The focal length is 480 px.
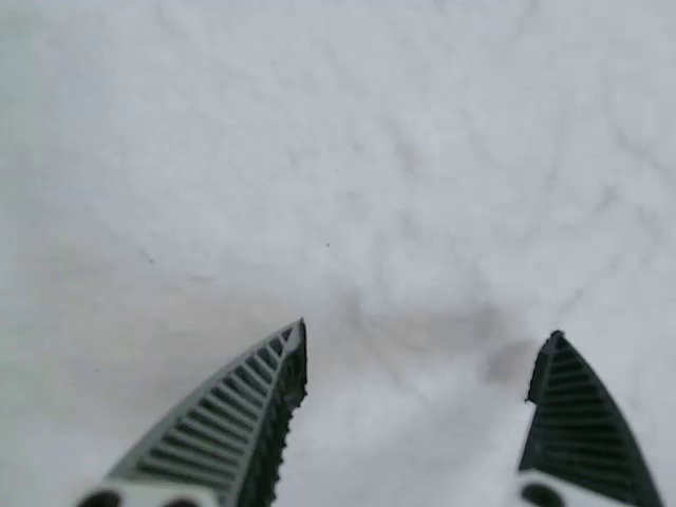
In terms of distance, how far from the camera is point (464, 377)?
13.1cm

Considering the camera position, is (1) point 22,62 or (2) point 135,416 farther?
(2) point 135,416

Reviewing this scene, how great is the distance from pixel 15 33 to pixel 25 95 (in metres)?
0.013

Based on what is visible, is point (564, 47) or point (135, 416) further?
point (135, 416)

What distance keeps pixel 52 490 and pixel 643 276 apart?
18.1 centimetres

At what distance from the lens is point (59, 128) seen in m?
0.113

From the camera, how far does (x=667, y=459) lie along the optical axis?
0.451ft

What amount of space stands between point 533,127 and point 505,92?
0.41 inches

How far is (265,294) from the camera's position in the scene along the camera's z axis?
126 mm

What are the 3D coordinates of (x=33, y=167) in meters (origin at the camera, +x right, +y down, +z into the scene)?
(-0.071, -0.019, 0.116)

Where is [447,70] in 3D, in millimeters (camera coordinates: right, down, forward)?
(27, -40, 108)

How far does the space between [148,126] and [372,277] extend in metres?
0.065

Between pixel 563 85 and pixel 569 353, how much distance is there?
0.198 feet

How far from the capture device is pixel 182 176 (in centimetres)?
11.7

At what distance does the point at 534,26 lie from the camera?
10.4cm

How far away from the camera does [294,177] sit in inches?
4.58

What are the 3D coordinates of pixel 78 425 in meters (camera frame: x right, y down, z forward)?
(-0.072, 0.052, 0.141)

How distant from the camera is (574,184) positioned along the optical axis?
114 mm

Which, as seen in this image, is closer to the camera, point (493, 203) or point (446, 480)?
point (493, 203)

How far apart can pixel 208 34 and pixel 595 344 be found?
4.82 inches

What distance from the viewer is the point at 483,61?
0.107 metres
